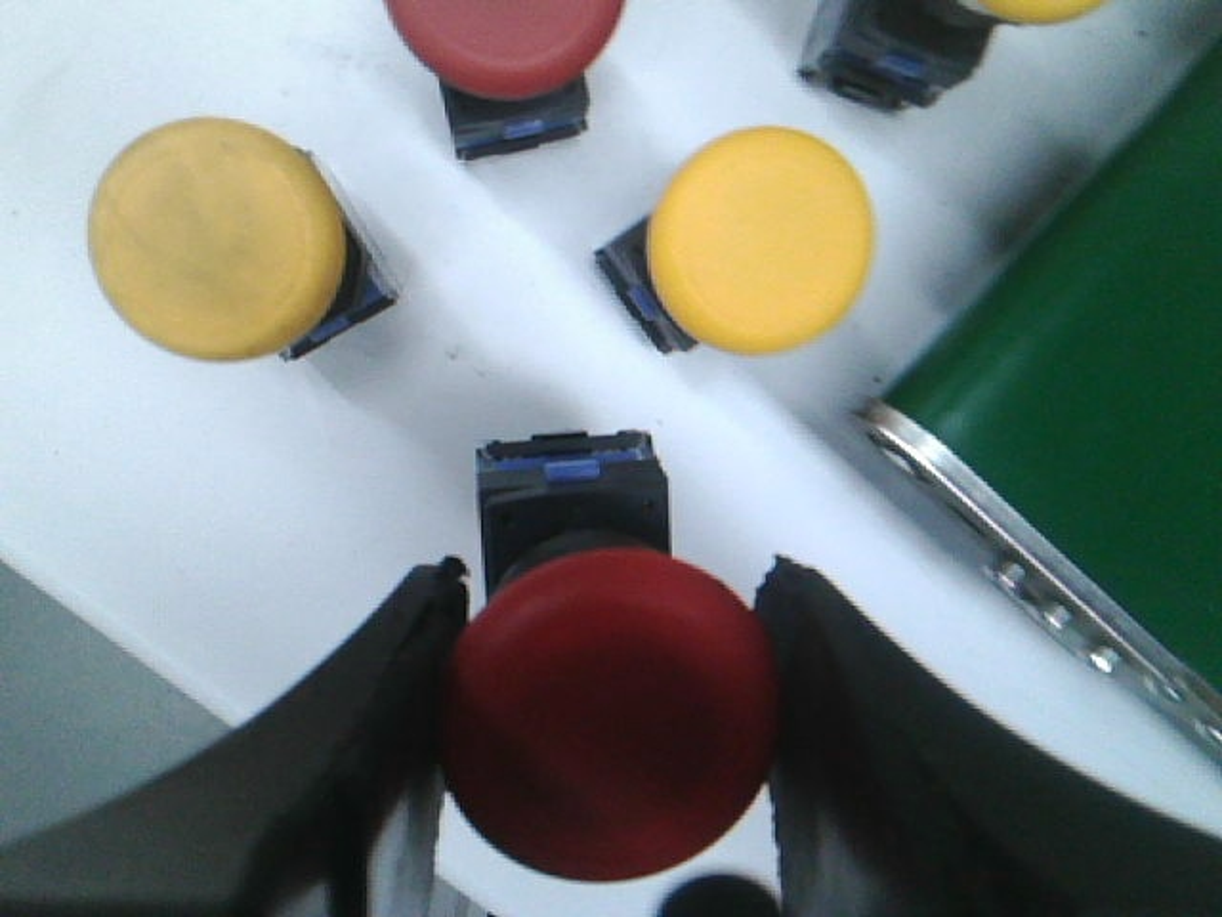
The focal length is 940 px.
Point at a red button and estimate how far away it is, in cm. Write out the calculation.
Location: (608, 740)
Edges: (445, 714), (776, 714)
Size in pixels = 776 - 445 = 331 px
Physical size ≈ 3.5 cm
Depth = focal length · physical size / size in pixels = 940 · 3.5 / 331 = 9.9 cm
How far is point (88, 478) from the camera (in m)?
0.222
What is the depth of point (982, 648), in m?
0.256
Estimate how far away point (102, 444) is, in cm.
22.2
